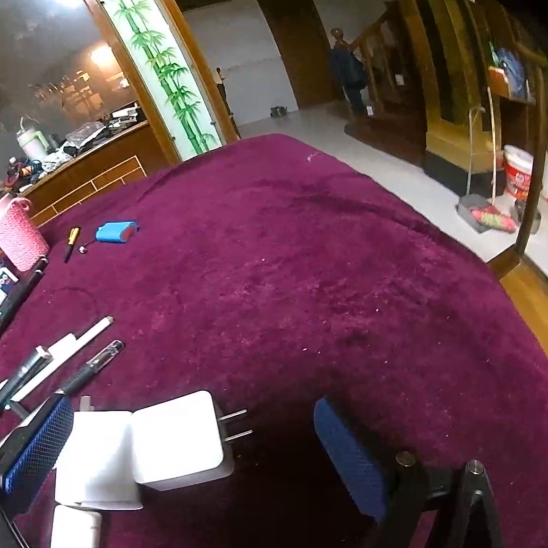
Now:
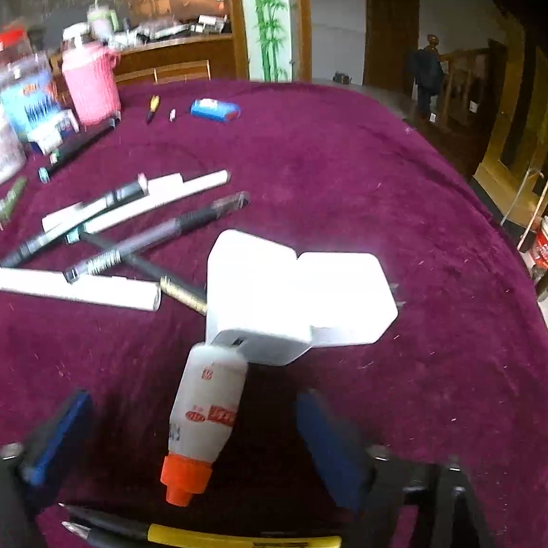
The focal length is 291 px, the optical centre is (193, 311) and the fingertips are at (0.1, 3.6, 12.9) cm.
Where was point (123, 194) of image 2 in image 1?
[30, 365]
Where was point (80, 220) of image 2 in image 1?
[5, 394]
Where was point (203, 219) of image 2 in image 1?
[84, 378]
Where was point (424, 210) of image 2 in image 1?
[322, 264]
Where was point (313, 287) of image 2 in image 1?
[144, 444]
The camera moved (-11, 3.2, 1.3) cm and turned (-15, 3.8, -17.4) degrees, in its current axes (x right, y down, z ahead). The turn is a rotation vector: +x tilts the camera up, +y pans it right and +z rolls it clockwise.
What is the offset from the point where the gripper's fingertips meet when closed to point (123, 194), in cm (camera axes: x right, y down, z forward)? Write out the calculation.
In image 1: (30, 365)
Lens distortion: too large to triangulate
Estimated depth ≈ 21.3 cm
Right of the camera ≈ -5.6 cm
Down from the camera ≈ -9.3 cm
Offset = (right, down, depth) − fingertips = (-5.6, -9.3, 21.3) − (0.1, 3.6, 12.9) = (-5.7, -12.9, 8.4) cm
Between the fingers? no
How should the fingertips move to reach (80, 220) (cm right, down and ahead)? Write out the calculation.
In image 1: (5, 394)
Lens distortion: too large to triangulate
Estimated depth ≈ 21.2 cm
Right of the camera ≈ -9.1 cm
Down from the camera ≈ -7.3 cm
Offset = (right, down, depth) − fingertips = (-9.1, -7.3, 21.2) − (0.1, 3.6, 12.9) = (-9.2, -10.9, 8.3) cm
Between the fingers? no
